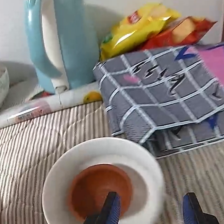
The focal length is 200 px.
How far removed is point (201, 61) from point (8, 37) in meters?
0.465

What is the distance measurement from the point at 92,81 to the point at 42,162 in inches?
7.58

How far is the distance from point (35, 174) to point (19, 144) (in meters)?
0.086

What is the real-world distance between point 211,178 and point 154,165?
3.71 inches

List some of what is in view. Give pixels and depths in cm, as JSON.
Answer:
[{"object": "white bowl", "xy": [141, 166], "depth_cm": 19.6}, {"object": "folded grey checked cloth", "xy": [186, 95], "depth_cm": 28.3}, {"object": "small terracotta bowl", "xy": [99, 188], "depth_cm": 21.2}]

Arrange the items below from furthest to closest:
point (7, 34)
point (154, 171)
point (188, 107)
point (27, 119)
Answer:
1. point (7, 34)
2. point (27, 119)
3. point (188, 107)
4. point (154, 171)

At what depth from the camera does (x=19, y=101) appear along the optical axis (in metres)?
0.441

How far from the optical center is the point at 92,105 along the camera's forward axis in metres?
0.362

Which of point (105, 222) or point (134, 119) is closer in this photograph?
point (105, 222)

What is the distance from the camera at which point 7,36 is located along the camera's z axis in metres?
0.448

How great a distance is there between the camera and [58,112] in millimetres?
370

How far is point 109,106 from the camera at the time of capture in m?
0.302

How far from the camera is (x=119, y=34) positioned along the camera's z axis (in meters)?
0.397

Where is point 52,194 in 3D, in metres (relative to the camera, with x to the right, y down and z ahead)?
(-0.065, 0.081, 0.186)

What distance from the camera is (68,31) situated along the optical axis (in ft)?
1.107

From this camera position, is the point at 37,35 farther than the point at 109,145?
Yes

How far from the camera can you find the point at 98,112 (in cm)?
34.4

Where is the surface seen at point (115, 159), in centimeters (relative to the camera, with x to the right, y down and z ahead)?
(0.3, 5.3, 21.7)
